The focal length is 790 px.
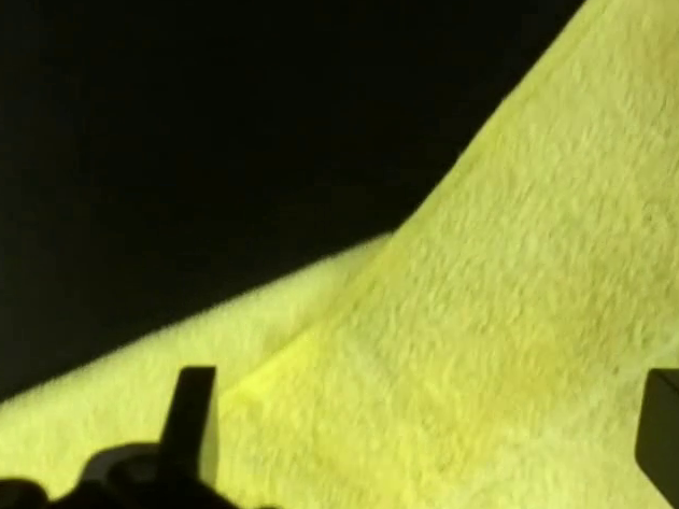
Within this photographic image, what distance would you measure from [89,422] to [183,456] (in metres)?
0.12

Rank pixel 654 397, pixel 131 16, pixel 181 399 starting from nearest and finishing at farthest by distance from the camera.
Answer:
pixel 181 399 < pixel 654 397 < pixel 131 16

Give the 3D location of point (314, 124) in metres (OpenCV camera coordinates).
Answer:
(-0.008, -0.038, 0.232)

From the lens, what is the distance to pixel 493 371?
24.7 cm

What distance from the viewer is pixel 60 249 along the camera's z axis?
22.0cm

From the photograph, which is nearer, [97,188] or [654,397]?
[654,397]

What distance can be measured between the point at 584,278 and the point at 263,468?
0.12 meters

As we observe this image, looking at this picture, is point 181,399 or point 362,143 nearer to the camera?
point 181,399

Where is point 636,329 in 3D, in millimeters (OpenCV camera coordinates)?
(92, 24, 254)

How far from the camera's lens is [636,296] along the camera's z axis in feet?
0.83

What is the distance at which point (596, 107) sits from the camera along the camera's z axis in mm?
247

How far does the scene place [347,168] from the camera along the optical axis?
0.24 m

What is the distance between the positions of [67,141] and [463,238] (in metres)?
0.12

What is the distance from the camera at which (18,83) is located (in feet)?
0.69

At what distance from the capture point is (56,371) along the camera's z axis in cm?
22.5

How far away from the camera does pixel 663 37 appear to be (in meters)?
0.25

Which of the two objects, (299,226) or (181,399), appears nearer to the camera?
(181,399)

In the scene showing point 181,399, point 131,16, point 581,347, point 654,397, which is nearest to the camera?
point 181,399

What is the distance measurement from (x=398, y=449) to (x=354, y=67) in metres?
0.12

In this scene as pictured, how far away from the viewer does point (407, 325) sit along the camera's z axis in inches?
9.47

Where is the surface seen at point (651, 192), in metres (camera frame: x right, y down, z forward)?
(0.095, -0.019, 0.250)

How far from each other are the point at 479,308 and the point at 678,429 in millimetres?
98

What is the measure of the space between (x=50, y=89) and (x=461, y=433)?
15.8 centimetres
